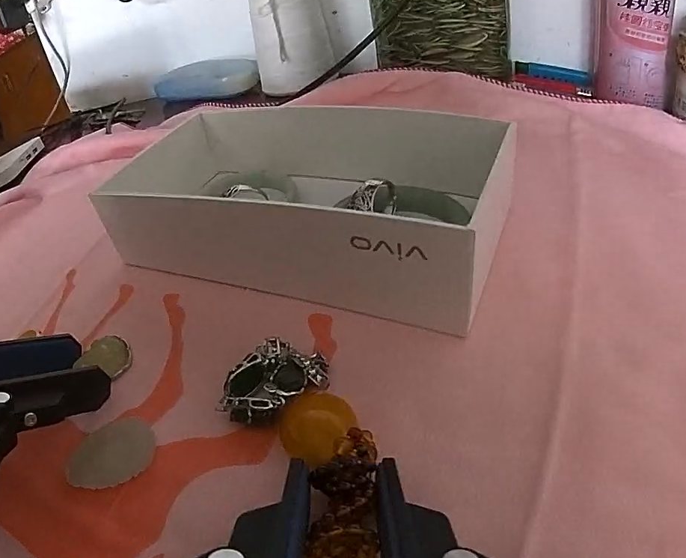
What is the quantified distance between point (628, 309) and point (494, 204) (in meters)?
0.067

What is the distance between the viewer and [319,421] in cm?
12.2

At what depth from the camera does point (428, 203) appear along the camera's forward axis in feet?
0.704

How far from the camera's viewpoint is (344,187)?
246 mm

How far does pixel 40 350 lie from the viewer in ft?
0.531

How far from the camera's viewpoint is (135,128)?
0.461m

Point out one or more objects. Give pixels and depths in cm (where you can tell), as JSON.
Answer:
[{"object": "amber bead strand", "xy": [335, 544]}, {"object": "silver-and-black ornament", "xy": [269, 385], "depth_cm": 14.4}]

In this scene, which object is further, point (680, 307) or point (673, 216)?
point (673, 216)

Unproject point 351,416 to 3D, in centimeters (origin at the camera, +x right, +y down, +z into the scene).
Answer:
(0.2, 3.9, 12.7)

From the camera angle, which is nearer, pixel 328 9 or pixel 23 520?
pixel 23 520

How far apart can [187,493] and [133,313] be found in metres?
0.102

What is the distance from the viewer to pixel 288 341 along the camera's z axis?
0.515 feet

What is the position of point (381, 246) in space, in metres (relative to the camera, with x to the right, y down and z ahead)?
(0.012, -0.011, 0.148)

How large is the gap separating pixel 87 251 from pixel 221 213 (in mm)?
138

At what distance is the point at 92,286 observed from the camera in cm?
22.2

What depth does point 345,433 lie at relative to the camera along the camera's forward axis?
0.395 feet

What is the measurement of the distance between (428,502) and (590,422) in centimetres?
5.8

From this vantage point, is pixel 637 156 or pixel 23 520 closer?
pixel 23 520
